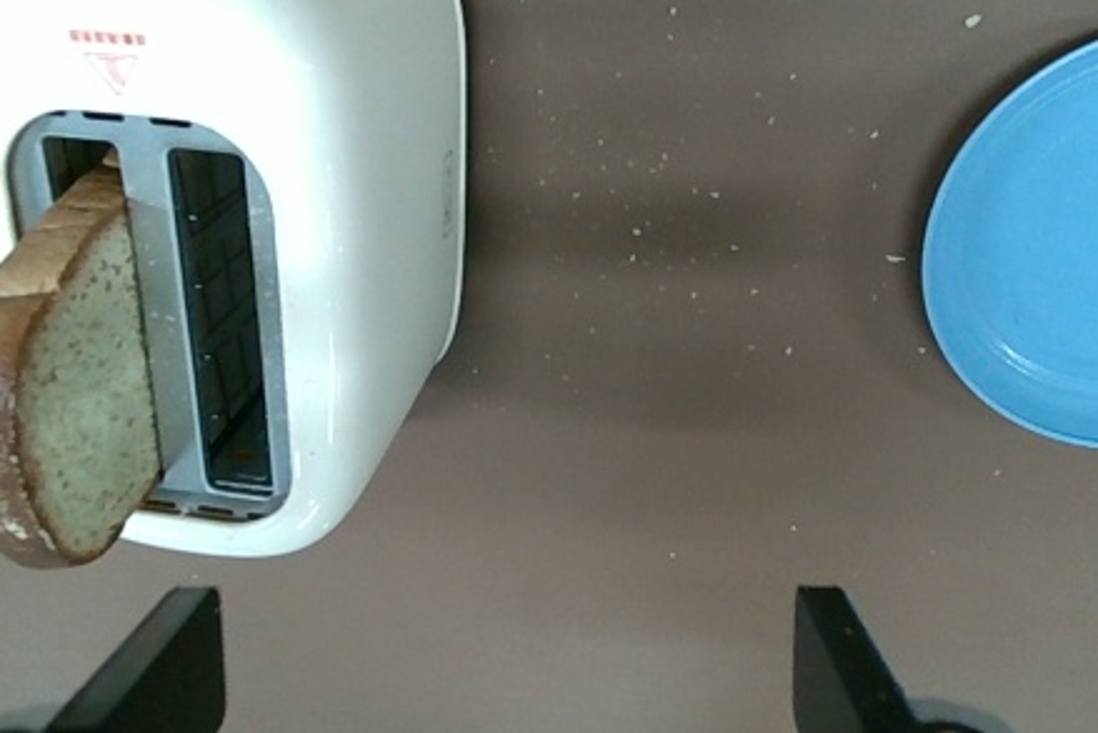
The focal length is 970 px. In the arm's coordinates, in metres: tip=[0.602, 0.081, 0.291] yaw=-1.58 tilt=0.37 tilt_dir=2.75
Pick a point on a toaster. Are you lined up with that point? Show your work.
Toaster: pixel (303, 156)
Spot straight below the gripper: (642, 105)
Gap right in the image ≈ -0.089 m
Gap up in the image ≈ 0.029 m (measured parallel to the ground, though from here the point appears below the landing spot)
Image right, in the arm's axes = (cos(yaw), sin(yaw)) = (cos(-1.58), sin(-1.58)) = (-0.009, -1.000)
Image up, in the arm's axes = (-sin(yaw), cos(yaw)) = (1.000, -0.009)
Move = gap right * image right + gap up * image up = -0.089 * (-0.009, -1.000) + 0.029 * (1.000, -0.009) = (0.030, 0.089) m
New position = tip + move = (0.602, 0.081) + (0.030, 0.089) = (0.632, 0.170) m
Distance to move = sqrt(0.030^2 + 0.089^2) = 0.094 m
Lined up (within 0.02 m)? 0.094 >= 0.02, so no
